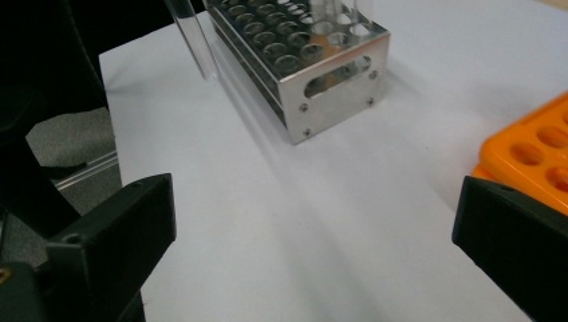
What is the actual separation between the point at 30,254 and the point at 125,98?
1.07 m

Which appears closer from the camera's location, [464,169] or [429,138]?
[464,169]

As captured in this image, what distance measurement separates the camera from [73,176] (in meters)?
1.21

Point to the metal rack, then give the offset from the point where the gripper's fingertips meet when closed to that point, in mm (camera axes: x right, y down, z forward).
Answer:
(335, 69), offset (32, -80, 119)

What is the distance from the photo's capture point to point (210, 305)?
0.673 ft

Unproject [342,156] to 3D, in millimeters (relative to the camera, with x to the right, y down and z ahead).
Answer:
(52, -4, 259)

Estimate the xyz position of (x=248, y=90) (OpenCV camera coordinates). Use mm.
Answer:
(-41, -81, 337)

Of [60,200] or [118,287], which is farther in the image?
[60,200]

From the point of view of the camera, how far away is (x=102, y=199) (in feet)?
3.69

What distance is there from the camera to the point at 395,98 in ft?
0.94

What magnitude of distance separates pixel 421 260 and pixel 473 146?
11.1 cm

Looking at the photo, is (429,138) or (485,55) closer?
(429,138)

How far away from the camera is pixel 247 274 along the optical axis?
0.21 metres

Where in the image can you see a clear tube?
(190,40)

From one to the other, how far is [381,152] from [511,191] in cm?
17.8

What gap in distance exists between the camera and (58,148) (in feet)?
4.47

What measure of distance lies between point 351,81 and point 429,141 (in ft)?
0.28

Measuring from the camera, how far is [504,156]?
17.8 centimetres

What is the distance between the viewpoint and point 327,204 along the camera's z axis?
0.23 m
